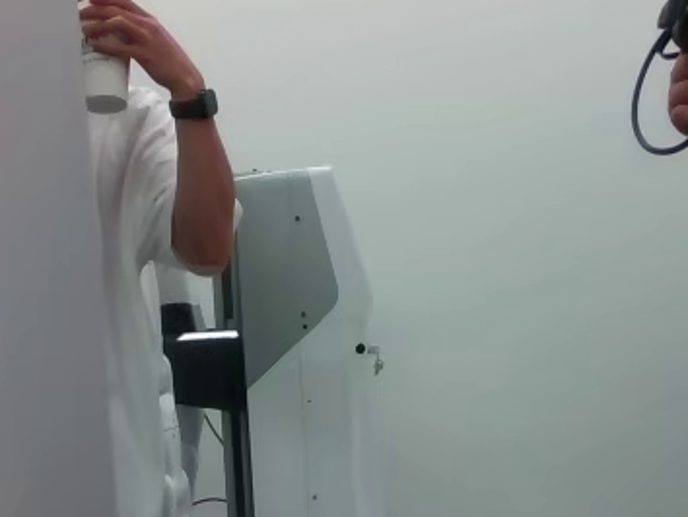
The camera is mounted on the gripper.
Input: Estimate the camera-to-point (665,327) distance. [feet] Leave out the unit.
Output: 8.4
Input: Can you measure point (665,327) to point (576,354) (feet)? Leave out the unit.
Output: 0.6
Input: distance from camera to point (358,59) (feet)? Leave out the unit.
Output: 8.4
